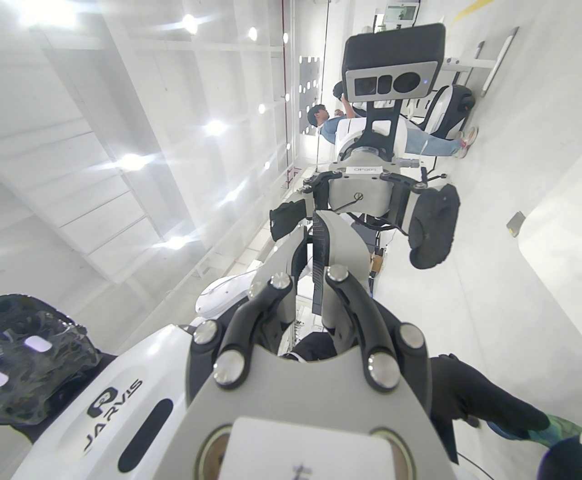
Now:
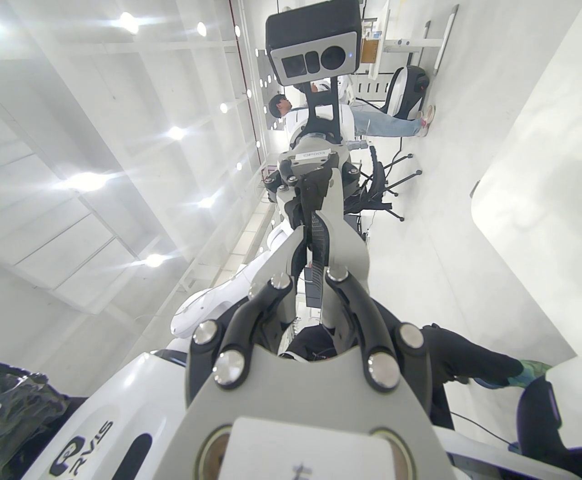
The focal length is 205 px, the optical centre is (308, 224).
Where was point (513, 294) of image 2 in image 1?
[543, 338]
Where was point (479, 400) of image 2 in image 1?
[488, 448]
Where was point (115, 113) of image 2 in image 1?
[165, 103]
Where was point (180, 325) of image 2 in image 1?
[205, 305]
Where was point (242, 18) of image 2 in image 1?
[291, 26]
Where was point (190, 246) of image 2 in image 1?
[210, 235]
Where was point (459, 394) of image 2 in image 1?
[467, 437]
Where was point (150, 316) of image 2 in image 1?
[164, 295]
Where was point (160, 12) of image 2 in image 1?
[218, 15]
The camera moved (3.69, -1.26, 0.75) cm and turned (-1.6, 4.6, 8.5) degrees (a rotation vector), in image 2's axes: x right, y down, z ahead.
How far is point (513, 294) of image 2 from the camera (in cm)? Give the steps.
In image 1: (543, 338)
Lens distortion: small
With the camera's turn undone = (543, 338) rotated by (1.6, -4.6, -8.5) degrees = (518, 290)
Disparity in x = 518 - 513 = 5 px, too small to triangulate
Depth by eye ≈ 100.0 cm
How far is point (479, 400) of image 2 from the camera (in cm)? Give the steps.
In image 1: (488, 448)
Lens distortion: small
With the camera's turn undone = (488, 448) rotated by (1.6, -4.6, -8.5) degrees = (484, 397)
Disparity in x = 484 - 479 = 5 px, too small to triangulate
Depth by eye ≈ 115.8 cm
